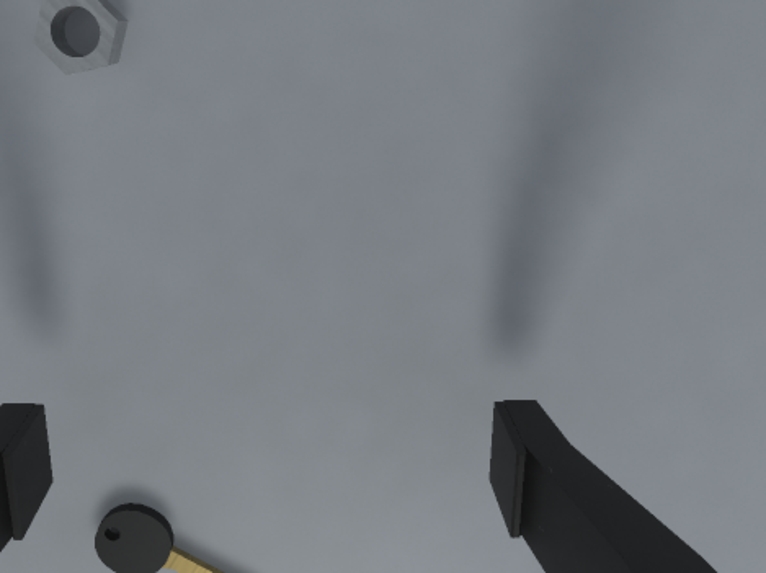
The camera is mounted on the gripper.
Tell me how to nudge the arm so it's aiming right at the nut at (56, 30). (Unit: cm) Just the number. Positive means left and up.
[+4.5, +8.8]
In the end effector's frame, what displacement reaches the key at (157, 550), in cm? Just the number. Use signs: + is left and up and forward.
[+2.9, -4.0, +1.3]
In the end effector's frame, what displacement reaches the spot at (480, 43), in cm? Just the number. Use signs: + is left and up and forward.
[-4.5, +8.5, +1.9]
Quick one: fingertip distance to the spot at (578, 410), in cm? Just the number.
7.5
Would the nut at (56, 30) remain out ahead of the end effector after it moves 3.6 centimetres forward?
no
